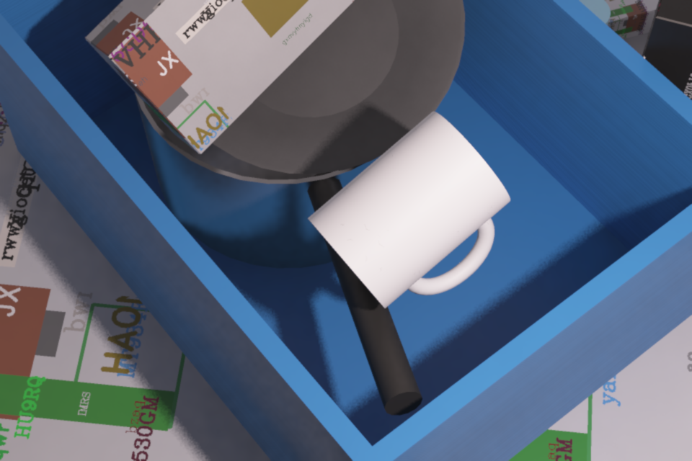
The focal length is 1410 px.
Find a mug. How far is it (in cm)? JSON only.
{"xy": [414, 212], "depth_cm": 75.7}
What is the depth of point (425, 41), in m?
0.902
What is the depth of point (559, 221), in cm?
99.1
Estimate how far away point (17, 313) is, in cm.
95.8
